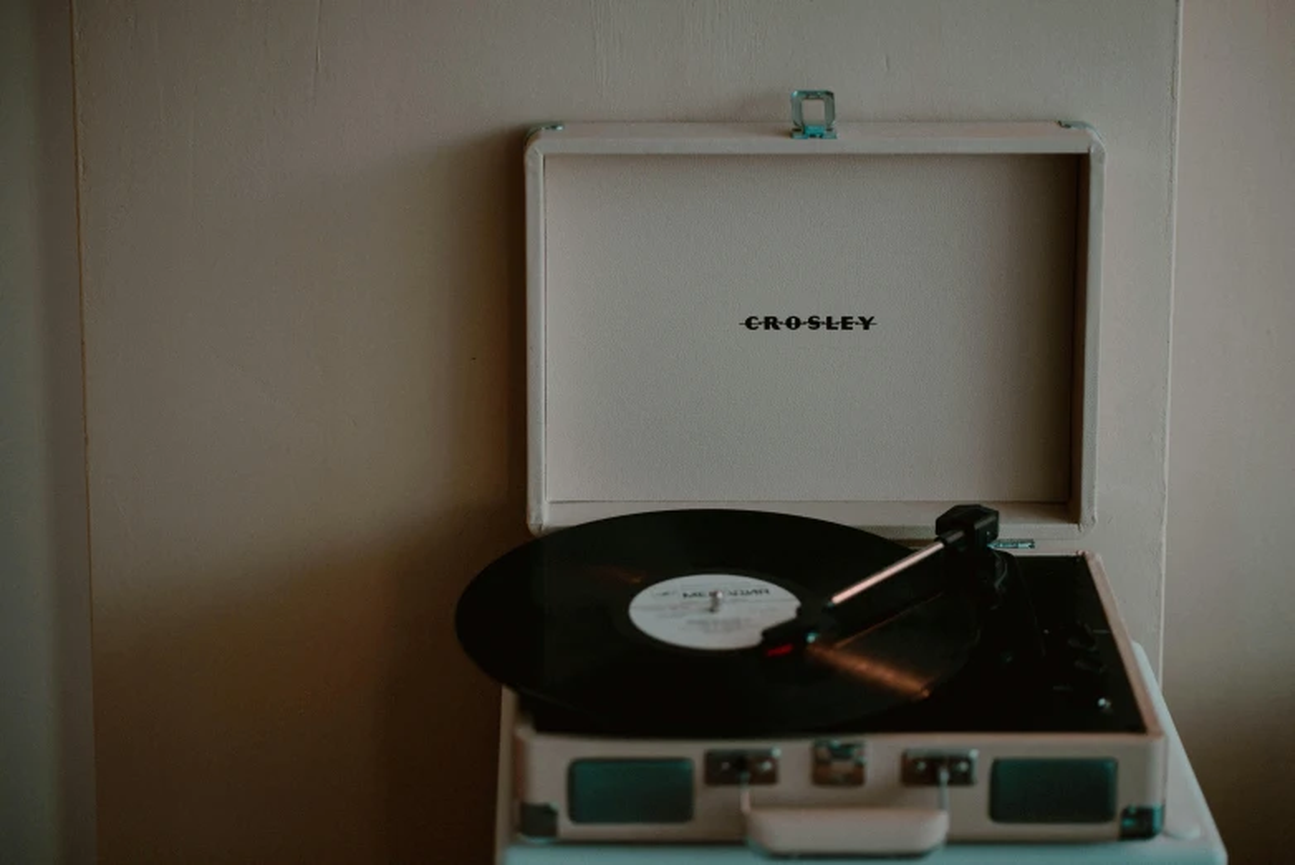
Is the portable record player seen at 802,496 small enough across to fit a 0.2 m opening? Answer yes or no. No.
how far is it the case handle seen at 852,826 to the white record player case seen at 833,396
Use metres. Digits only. 0.3
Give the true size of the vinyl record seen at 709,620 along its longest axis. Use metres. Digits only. 0.3
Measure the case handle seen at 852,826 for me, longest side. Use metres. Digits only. 0.1
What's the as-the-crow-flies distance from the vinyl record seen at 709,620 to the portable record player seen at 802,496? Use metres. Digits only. 0.2
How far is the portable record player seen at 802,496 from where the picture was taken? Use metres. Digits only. 1.5
